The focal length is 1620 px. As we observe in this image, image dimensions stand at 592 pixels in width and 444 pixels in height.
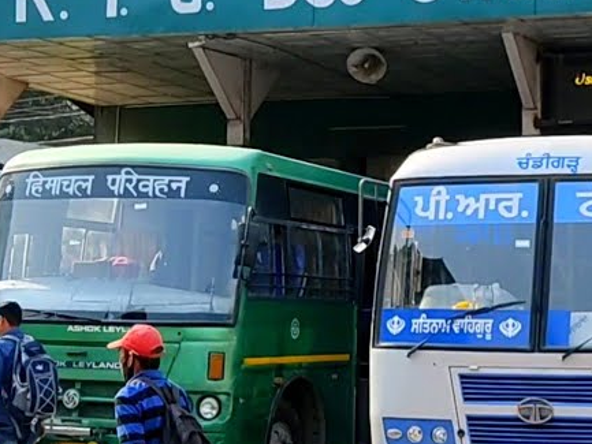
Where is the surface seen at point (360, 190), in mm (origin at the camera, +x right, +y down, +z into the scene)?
(609, -298, 15408)

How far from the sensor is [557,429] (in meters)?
10.5

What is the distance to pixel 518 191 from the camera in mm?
11036

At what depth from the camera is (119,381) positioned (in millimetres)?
12407

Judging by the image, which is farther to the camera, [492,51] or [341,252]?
[492,51]

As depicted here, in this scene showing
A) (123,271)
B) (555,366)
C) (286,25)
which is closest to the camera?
(555,366)

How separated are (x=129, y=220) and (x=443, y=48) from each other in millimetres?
7284

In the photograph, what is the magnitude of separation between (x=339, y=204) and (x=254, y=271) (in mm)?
2255

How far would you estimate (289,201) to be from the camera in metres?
13.6

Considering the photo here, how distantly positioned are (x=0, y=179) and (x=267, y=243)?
7.35 ft

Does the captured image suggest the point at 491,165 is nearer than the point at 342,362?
Yes

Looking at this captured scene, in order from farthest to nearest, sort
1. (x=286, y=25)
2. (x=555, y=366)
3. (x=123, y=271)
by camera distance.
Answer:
(x=286, y=25)
(x=123, y=271)
(x=555, y=366)

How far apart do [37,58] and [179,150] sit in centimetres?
761

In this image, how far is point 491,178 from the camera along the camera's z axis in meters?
11.2

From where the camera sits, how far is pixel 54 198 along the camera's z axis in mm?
13191

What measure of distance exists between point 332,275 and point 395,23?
3801 mm

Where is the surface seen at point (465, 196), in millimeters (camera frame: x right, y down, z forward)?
(1173, -179, 11204)

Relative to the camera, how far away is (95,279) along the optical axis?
1289cm

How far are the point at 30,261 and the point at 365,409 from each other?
3.63 metres

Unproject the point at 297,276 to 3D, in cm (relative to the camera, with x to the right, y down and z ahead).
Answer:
(2, 46, 1368)

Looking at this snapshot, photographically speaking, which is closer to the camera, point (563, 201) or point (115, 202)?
point (563, 201)

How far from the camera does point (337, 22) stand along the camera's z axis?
57.4ft

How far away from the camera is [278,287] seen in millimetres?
13247
